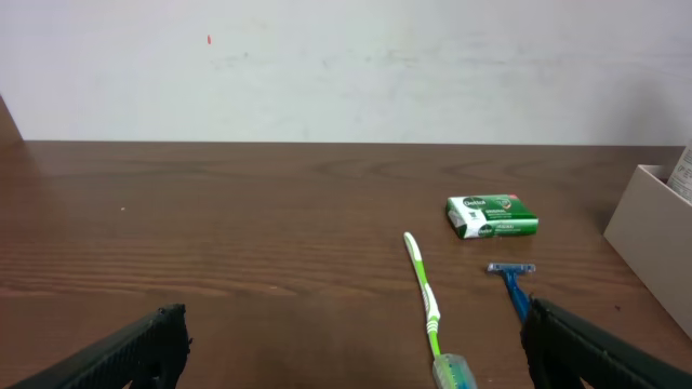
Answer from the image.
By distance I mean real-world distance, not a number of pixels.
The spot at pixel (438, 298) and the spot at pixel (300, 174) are 0.280 metres apart.
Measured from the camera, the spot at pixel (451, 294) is 0.323 metres away.
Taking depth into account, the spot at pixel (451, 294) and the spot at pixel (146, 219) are 0.352 metres apart.
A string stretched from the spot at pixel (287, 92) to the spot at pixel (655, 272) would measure 0.514 metres.
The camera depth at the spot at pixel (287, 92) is 0.567 metres.
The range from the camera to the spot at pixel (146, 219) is 0.414 metres.
